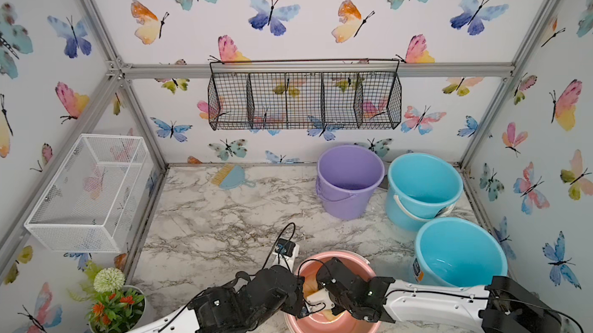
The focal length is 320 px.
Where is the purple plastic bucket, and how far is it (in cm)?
(348, 179), 96.4 cm
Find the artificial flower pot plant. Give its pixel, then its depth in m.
(116, 304), 0.718 m
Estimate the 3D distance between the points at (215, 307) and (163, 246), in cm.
57.9
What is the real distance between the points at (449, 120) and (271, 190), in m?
0.682
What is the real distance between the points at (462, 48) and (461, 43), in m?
0.014
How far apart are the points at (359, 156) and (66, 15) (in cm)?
86.0
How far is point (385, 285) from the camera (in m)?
0.619
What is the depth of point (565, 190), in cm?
78.9
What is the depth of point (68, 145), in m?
0.729
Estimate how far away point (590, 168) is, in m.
0.736
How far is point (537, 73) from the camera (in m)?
0.902
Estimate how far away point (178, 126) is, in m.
1.137
